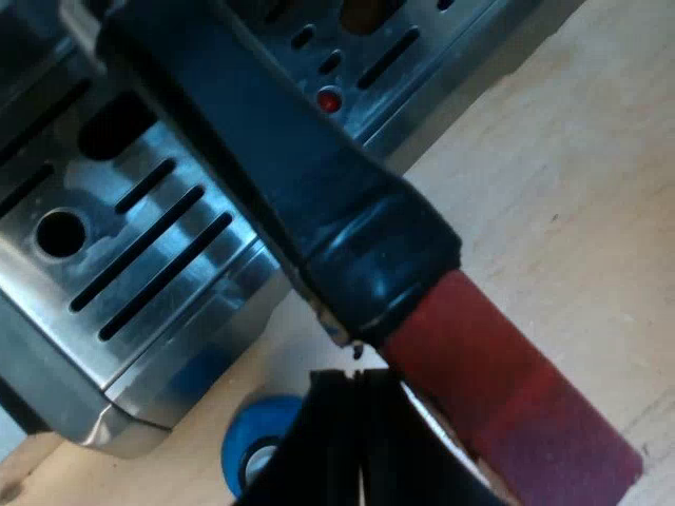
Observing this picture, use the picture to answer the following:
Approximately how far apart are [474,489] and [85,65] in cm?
24.5

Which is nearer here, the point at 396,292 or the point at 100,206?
the point at 396,292

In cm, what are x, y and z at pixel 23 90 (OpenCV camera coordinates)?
(-12.7, -7.1, 25.4)

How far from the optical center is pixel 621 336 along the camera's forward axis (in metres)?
0.318

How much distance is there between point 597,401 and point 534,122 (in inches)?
5.68

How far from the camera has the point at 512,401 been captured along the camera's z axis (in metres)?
0.108

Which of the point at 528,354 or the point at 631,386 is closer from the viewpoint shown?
the point at 528,354

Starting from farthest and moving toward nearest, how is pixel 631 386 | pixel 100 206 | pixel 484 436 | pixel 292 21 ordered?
pixel 631 386, pixel 292 21, pixel 100 206, pixel 484 436

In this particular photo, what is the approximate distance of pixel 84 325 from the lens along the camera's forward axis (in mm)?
239

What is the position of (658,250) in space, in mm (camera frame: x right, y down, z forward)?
(159, -10, 328)

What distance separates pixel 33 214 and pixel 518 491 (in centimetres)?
21.1

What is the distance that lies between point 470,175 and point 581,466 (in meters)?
0.236

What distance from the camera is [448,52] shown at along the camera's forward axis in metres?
0.286

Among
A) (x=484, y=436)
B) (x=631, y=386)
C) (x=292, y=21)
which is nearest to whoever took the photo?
(x=484, y=436)

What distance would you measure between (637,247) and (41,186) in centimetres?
27.7

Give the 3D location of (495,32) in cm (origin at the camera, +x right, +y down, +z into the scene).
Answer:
(7.2, -11.5, 31.1)

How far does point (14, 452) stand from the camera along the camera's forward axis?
0.245 m

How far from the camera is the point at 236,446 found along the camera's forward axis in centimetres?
28.1

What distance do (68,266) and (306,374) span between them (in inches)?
4.51

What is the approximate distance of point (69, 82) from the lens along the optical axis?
0.845 ft

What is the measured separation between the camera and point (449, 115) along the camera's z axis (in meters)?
0.320

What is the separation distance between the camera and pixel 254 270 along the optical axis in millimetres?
259

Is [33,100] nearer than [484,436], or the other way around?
[484,436]
